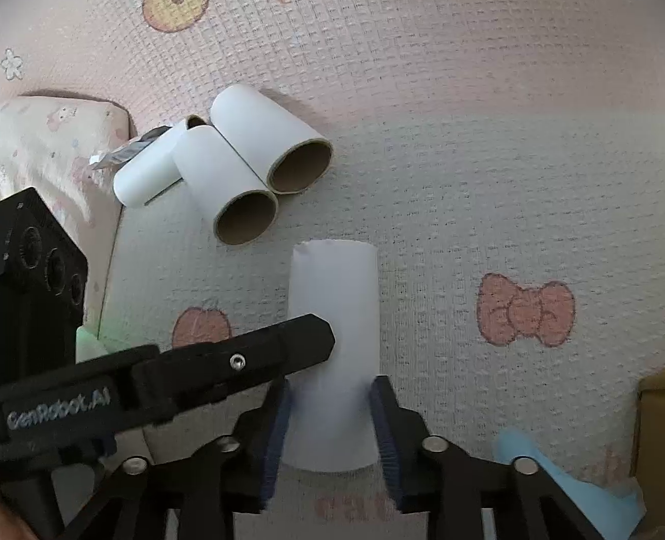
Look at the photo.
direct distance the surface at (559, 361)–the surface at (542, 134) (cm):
15.6
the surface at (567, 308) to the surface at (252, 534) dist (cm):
24.0
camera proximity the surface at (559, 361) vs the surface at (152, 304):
surface at (559, 361)
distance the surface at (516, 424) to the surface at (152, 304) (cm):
27.7
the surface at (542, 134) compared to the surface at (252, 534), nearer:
surface at (252, 534)
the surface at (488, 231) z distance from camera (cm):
16.7
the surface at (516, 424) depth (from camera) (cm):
12.6
